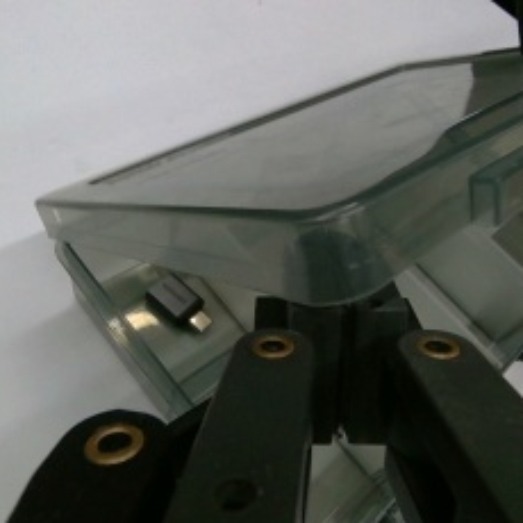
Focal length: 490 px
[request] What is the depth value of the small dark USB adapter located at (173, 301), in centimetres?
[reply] 19.3 centimetres
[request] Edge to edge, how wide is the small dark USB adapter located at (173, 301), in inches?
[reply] 0.6 inches
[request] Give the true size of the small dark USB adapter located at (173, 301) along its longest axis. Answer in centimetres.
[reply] 2.6 centimetres
